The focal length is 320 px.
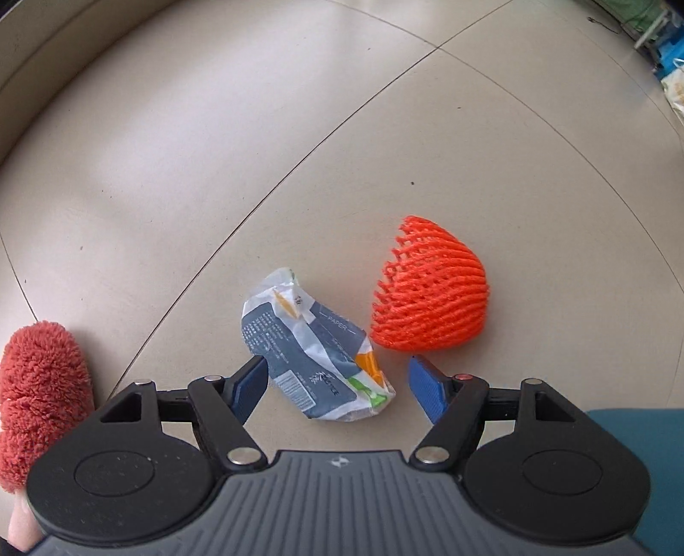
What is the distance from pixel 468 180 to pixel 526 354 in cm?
17.5

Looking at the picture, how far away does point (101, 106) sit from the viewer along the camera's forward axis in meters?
0.275

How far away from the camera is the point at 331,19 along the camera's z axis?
329mm

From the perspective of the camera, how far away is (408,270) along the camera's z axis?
20.5 centimetres

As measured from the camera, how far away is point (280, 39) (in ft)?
1.022

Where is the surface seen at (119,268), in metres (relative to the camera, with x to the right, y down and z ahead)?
(-0.199, -0.013, 0.239)

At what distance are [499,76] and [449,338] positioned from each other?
0.371 meters

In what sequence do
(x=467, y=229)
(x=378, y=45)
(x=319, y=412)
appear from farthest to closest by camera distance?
(x=378, y=45), (x=467, y=229), (x=319, y=412)

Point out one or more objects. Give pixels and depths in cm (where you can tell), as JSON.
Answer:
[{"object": "fuzzy red slipper", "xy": [40, 393]}, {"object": "orange foam fruit net", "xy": [429, 295]}, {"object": "crumpled grey-blue paper wrapper", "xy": [314, 348], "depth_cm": 18.5}]

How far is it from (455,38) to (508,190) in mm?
268

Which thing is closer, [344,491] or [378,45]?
[344,491]

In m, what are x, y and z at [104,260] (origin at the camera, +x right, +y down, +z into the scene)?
(-0.219, -0.021, 0.239)

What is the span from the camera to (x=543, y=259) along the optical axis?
275mm

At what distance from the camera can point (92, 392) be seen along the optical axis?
21.3 centimetres

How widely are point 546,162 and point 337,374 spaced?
0.339m

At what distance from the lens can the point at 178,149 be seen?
0.877 ft

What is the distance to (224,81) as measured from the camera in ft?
0.950

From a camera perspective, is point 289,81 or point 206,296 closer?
point 206,296
